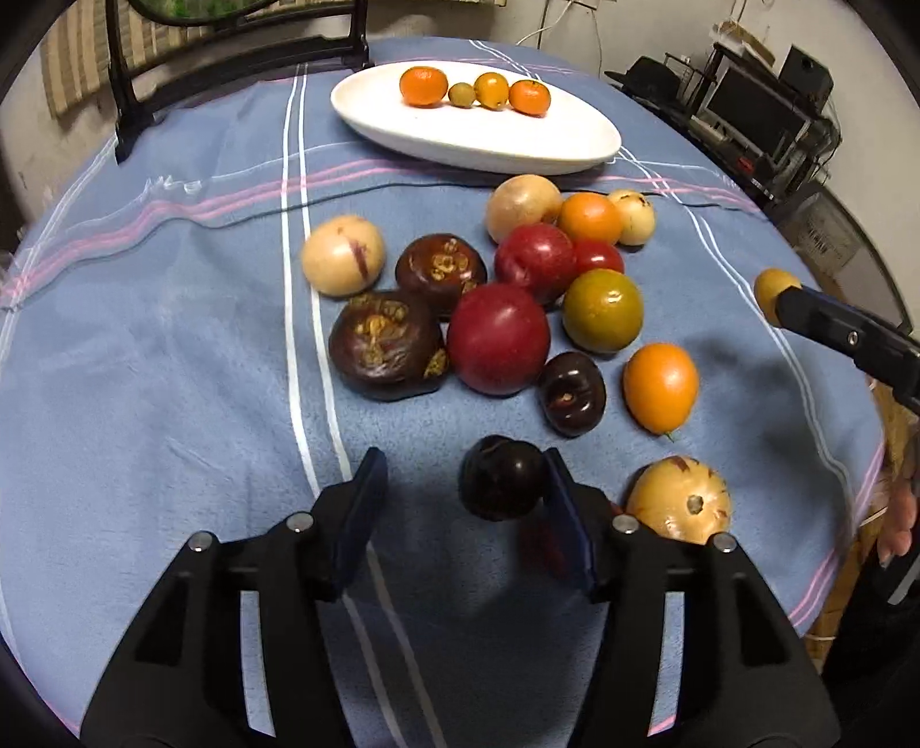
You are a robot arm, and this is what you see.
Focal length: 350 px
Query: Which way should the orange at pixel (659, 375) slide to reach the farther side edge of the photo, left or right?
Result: left
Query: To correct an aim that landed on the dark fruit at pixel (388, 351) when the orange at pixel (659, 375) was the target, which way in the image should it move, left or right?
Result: right
